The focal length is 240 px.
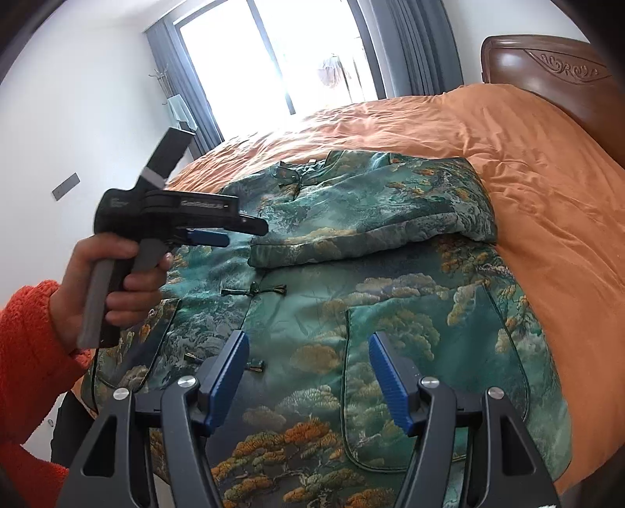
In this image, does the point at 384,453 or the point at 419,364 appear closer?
the point at 384,453

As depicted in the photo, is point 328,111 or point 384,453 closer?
point 384,453

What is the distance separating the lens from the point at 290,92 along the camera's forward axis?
212.0cm

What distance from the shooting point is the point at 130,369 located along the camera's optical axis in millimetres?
208

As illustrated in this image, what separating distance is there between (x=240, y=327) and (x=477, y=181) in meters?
0.36

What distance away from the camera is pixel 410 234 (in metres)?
0.23

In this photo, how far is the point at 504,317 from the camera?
147mm

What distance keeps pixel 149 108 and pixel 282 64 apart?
147.3cm

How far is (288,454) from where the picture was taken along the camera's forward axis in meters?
0.13

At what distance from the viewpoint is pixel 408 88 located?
1.61m

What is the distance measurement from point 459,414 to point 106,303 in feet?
0.77

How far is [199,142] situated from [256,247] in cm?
265.4

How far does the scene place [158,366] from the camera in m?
0.20

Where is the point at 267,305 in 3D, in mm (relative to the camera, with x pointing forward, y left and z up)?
(235, 39, -35)

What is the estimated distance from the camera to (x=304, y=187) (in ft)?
1.47

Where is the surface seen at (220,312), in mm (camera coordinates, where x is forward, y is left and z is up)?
(244, 93, -45)

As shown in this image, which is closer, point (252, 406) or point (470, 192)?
point (252, 406)

